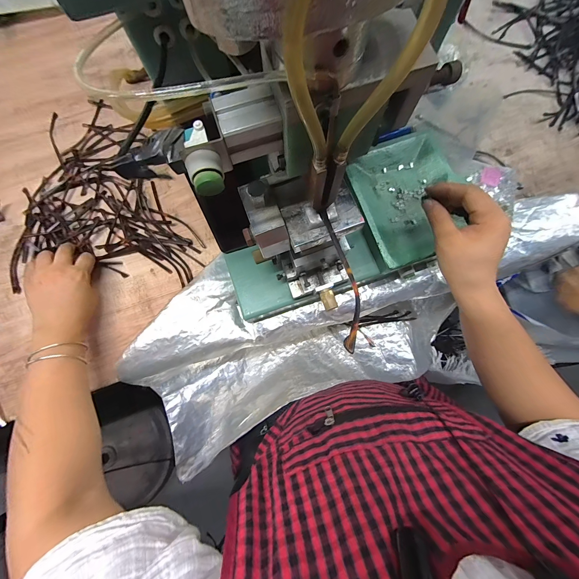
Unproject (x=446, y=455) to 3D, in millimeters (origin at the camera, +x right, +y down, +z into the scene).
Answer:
(139, 147, 230)

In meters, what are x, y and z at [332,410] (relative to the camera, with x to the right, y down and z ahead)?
(0.047, 0.132, 0.281)

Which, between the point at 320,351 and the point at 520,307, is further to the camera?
the point at 520,307

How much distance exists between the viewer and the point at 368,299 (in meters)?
0.419

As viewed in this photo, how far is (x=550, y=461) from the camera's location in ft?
0.708

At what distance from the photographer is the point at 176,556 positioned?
17.9cm

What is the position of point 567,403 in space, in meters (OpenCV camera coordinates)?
(0.309, 0.127, 0.288)

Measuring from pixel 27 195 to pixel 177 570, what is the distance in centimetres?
60.0

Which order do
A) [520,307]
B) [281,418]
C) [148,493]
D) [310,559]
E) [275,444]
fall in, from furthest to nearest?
[148,493]
[520,307]
[281,418]
[275,444]
[310,559]

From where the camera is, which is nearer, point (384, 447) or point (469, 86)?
point (384, 447)

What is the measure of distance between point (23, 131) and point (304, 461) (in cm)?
73.1

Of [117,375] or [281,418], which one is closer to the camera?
[281,418]

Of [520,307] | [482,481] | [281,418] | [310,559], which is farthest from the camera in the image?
[520,307]

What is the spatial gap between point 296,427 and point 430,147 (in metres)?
0.436

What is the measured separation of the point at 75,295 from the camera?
359 mm

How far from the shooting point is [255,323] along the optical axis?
1.351ft

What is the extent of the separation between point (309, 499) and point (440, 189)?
0.334 m

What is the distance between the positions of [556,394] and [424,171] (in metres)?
0.330

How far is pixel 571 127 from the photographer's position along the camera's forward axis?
478 millimetres

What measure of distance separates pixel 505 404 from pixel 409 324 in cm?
22.7

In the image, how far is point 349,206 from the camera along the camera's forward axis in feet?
0.834

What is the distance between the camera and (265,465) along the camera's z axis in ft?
0.848

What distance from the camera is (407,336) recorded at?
1.664 ft
